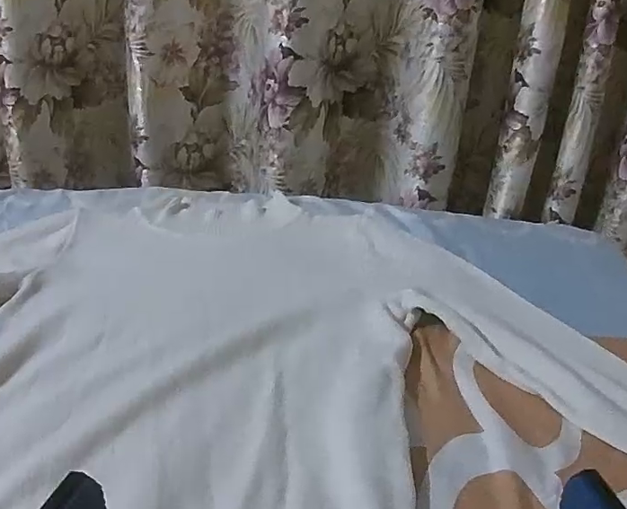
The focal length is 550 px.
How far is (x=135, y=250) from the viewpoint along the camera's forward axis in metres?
0.554

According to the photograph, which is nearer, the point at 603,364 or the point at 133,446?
the point at 133,446

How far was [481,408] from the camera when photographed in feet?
1.287

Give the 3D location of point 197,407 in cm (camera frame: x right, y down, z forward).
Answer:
(-8.3, 10.6, 37.4)

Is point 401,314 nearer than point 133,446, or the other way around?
point 133,446

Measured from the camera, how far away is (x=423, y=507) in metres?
0.319

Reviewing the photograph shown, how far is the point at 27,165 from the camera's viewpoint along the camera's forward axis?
2.684 ft

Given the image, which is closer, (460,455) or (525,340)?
(460,455)

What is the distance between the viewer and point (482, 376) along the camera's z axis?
0.432 meters

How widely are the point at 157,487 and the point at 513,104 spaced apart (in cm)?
68.6

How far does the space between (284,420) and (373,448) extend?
0.066 metres

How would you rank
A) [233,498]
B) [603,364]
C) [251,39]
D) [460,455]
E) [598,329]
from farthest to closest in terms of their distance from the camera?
[251,39] > [598,329] > [603,364] > [460,455] > [233,498]

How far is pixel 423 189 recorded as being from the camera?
0.805m

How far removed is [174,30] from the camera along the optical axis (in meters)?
0.775

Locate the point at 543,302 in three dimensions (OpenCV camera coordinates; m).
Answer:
(0.234, 0.045, 0.531)

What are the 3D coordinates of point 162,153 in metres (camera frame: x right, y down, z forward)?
(-0.243, -0.167, 0.866)

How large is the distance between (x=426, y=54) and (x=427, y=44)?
0.014m

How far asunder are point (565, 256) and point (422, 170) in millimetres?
253

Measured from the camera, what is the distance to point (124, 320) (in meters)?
0.457

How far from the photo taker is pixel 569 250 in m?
0.635

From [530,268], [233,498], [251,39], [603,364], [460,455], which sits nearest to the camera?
[233,498]

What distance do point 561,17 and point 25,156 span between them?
2.725 ft

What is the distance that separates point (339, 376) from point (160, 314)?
6.59 inches
